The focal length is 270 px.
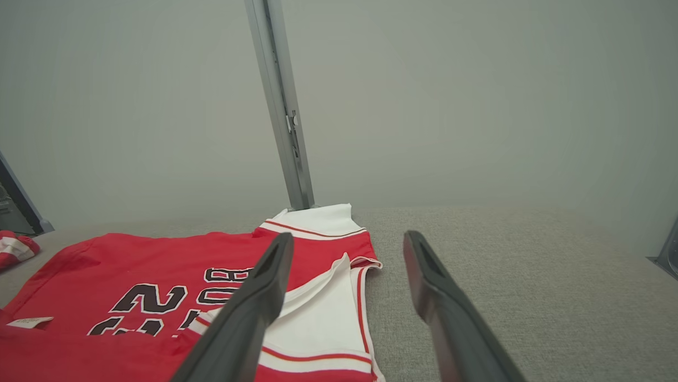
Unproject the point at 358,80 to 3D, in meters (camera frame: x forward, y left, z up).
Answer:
(0.642, -0.043, 0.248)

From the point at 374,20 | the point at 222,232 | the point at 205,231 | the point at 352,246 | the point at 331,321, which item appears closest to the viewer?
the point at 331,321

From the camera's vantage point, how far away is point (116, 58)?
2.266 feet

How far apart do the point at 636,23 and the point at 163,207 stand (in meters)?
1.225

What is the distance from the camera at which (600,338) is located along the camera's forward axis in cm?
19.6

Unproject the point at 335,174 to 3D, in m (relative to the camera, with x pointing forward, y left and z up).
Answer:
(0.743, 0.011, 0.043)

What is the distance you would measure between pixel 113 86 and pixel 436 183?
0.868 m

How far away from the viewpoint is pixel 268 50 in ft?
2.124

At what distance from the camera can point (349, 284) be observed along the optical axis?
0.248 m

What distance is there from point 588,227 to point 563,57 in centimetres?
39.2

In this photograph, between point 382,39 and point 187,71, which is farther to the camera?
point 187,71

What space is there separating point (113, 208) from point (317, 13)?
2.819 ft

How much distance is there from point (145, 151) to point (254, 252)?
2.130 ft

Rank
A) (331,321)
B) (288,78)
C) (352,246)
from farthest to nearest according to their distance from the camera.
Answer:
(288,78), (352,246), (331,321)

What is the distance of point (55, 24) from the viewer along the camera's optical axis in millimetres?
677

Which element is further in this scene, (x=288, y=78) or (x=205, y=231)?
(x=288, y=78)

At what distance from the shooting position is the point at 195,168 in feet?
2.571

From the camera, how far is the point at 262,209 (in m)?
0.802

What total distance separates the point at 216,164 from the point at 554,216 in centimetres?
76.5

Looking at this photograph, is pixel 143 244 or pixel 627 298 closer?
pixel 627 298

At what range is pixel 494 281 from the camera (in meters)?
0.264

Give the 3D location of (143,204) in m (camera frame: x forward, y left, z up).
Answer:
(0.861, 0.614, -0.042)

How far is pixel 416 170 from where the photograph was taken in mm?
699
